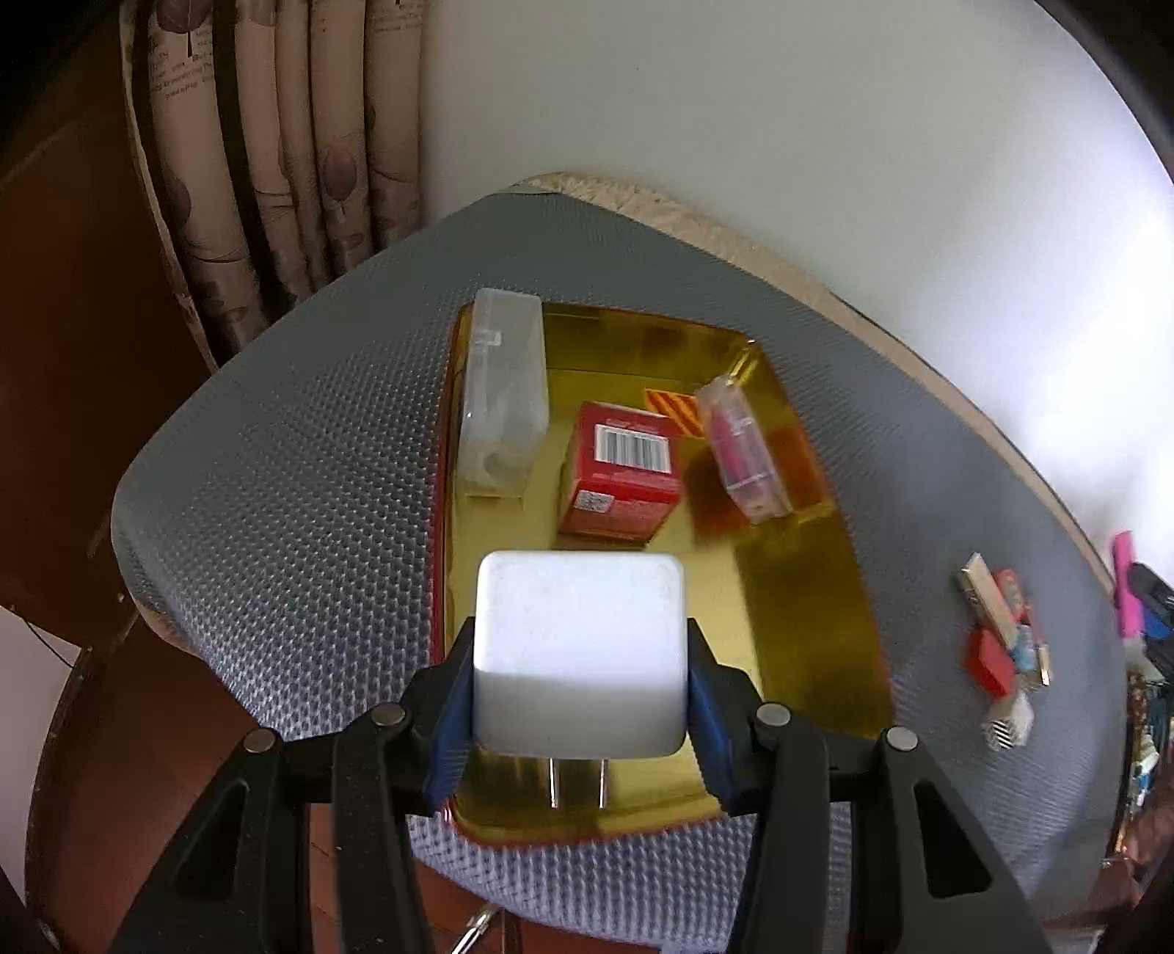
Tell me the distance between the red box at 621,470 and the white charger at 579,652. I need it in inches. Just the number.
3.9

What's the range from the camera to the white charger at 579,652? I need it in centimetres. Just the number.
9.1

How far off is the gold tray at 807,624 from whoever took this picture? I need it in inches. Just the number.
7.7

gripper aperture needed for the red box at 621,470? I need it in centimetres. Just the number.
4.5

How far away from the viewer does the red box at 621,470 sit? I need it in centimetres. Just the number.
18.0

